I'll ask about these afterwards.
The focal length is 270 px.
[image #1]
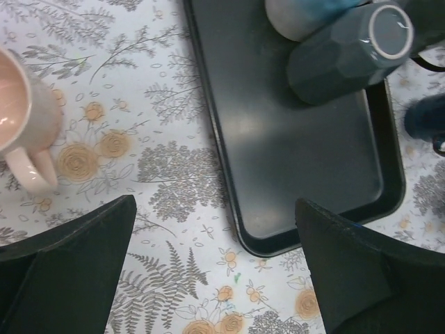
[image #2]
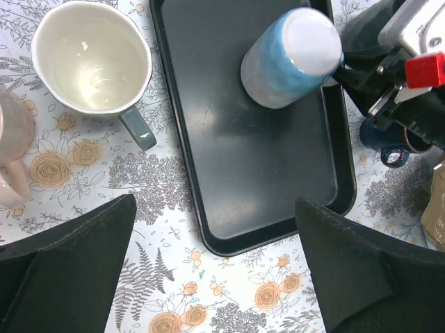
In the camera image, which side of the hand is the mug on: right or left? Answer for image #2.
Left

